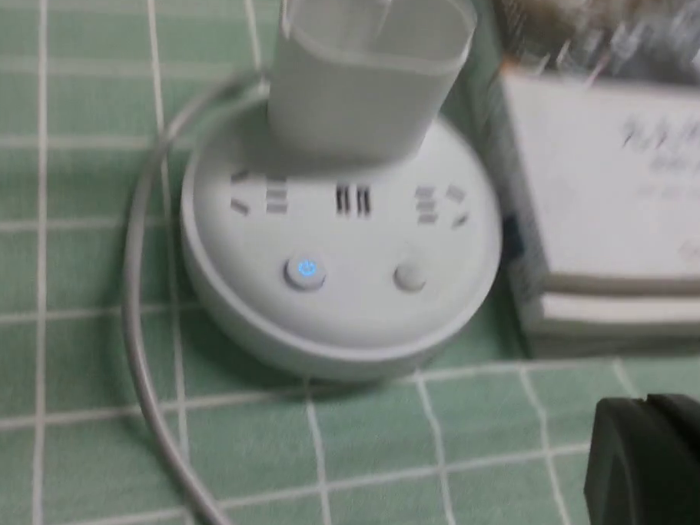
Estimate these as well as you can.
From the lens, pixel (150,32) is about 0.346 metres away.
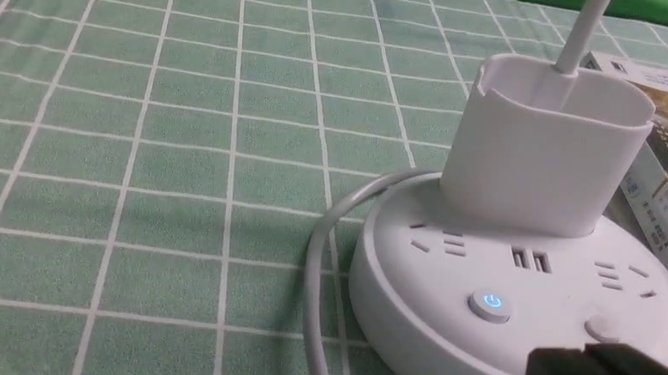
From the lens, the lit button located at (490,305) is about 0.285 metres away.
